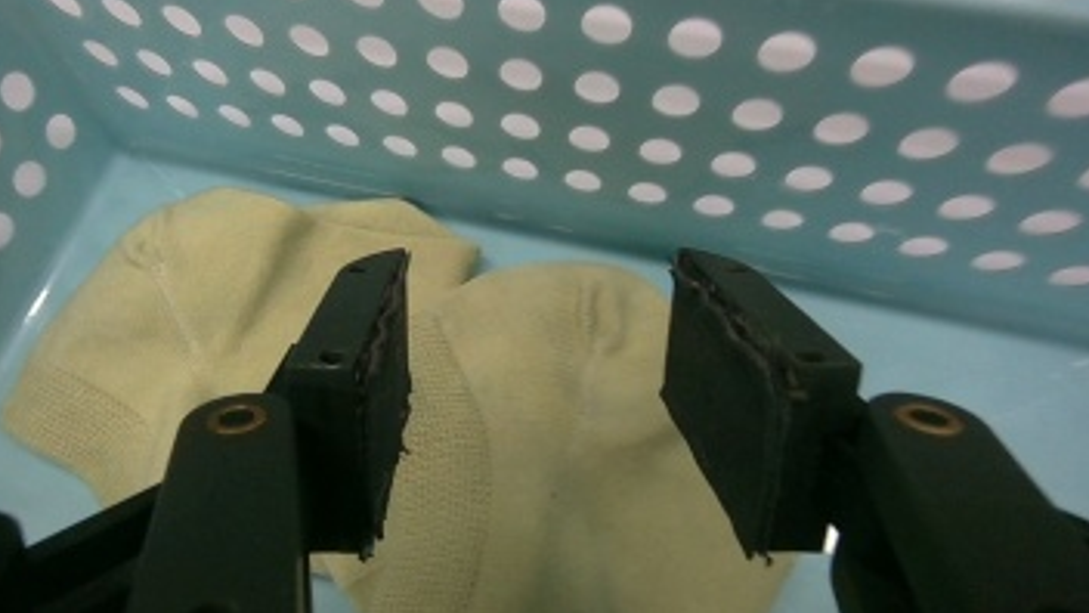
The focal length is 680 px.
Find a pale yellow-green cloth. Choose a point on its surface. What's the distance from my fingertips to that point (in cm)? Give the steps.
Where the fingertips would meet: at (537, 299), depth ≈ 11.2 cm
Pale yellow-green cloth: at (168, 335), depth ≈ 15.3 cm
Ahead = object depth - fingertip depth = 15.3 - 11.2 = 4.1 cm
Right of the fingertips ≈ -8.1 cm
Down from the fingertips ≈ 1.1 cm
Total distance = √(ahead² + right² + down²) = √(4.1² + (-8.1)² + 1.1²) = 9.1 cm
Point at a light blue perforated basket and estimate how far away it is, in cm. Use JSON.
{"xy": [623, 97], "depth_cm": 12.9}
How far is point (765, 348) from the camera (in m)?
0.07
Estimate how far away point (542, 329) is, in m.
0.15
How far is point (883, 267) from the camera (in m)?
0.15
